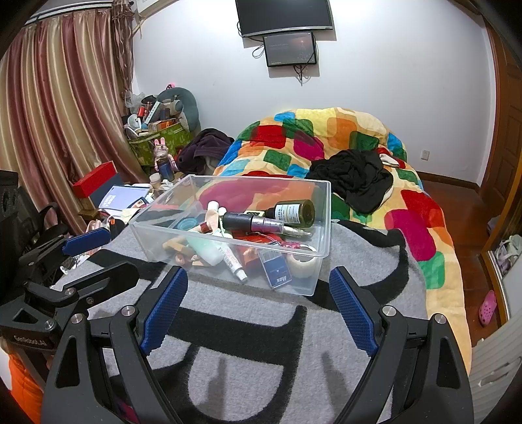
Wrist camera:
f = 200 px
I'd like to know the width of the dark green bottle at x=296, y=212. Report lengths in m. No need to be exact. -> about 0.04 meters
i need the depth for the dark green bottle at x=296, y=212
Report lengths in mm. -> about 277 millimeters
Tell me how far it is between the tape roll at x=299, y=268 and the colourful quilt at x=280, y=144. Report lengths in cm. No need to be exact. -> about 70 centimeters
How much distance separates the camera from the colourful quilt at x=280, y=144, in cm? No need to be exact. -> about 79 centimeters
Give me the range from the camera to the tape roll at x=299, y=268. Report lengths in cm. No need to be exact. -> about 19 centimeters
